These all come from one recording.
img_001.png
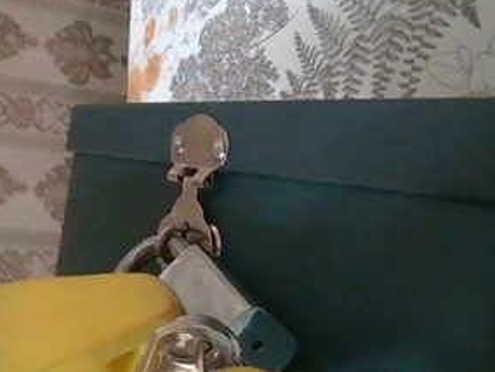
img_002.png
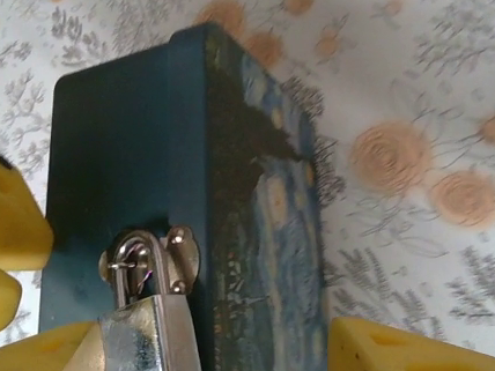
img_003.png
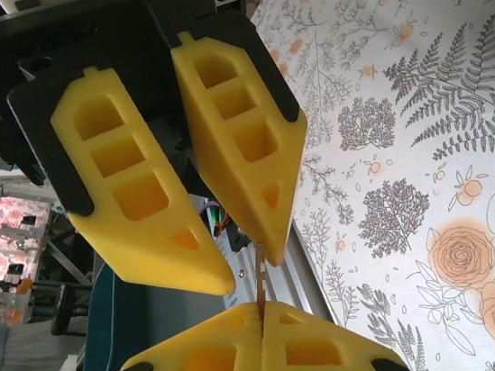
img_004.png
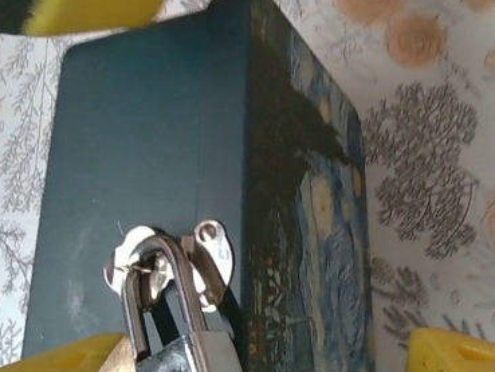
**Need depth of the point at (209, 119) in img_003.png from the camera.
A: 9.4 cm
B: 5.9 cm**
A

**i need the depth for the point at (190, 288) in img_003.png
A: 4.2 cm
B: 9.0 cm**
B

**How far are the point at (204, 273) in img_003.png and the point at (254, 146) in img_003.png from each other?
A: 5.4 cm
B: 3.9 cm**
B

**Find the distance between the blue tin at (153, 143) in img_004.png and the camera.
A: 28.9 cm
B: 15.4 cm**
B

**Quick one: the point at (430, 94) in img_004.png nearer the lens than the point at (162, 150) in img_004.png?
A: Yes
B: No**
B

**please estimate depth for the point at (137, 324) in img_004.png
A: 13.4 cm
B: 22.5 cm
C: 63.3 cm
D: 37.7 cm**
A

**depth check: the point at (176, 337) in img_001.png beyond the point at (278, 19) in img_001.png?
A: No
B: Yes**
A

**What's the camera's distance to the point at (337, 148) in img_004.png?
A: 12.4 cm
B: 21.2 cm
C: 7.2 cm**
B

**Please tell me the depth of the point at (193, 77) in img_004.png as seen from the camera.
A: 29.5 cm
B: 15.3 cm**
B

